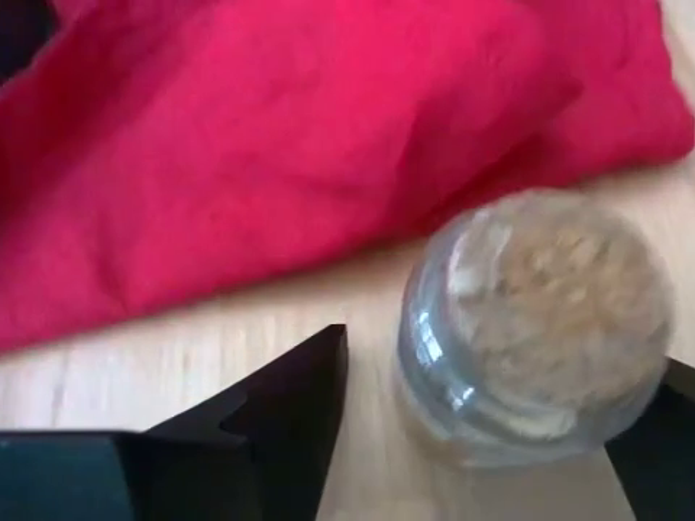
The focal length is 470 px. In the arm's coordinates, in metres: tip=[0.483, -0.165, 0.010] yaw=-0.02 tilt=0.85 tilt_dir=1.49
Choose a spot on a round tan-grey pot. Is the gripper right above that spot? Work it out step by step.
Round tan-grey pot: at (536, 340)
Going straight down, the gripper lands at: (452, 346)
Gap right in the picture ≈ 0.004 m
Gap up in the picture ≈ -0.014 m
Picture right, in the arm's axes = (cos(yaw), sin(yaw)) = (cos(-0.02), sin(-0.02)) = (1.000, -0.020)
Picture up, in the arm's axes = (-sin(yaw), cos(yaw)) = (0.020, 1.000)
Move = gap right × picture right + gap up × picture up = 0.004 × (1.000, -0.020) + (-0.014) × (0.020, 1.000) = (0.004, -0.014) m
Goal = tip + move = (0.483, -0.165) + (0.004, -0.014) = (0.487, -0.179) m
Length of the move = √(0.004² + (-0.014)²) = 0.015 m
Lined up (within 0.02 m)? 0.015 < 0.02, so yes
